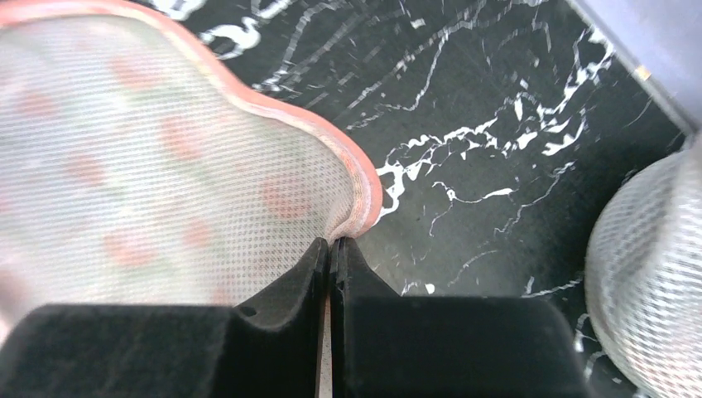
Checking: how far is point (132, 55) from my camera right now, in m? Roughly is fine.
0.20 m
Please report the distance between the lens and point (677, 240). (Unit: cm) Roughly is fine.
16 cm
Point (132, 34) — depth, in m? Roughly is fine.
0.20 m
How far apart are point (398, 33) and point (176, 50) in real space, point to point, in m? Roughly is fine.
0.13 m
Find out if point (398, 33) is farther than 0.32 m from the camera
nope
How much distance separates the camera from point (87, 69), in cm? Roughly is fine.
20 cm
